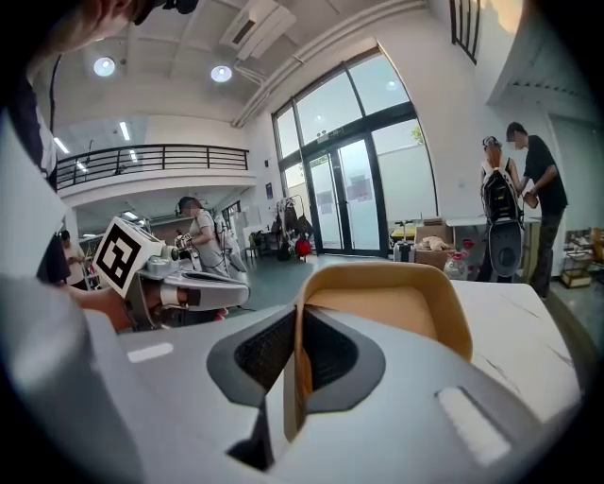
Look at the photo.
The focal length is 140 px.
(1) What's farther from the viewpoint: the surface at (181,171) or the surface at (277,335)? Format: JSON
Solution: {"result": "surface at (181,171)"}
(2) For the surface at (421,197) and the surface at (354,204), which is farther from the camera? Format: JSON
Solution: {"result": "surface at (354,204)"}
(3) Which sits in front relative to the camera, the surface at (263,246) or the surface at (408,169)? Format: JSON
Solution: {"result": "surface at (408,169)"}
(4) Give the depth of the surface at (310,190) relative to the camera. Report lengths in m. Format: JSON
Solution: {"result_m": 3.31}
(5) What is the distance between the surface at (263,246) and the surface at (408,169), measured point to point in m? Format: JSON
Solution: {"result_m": 4.05}
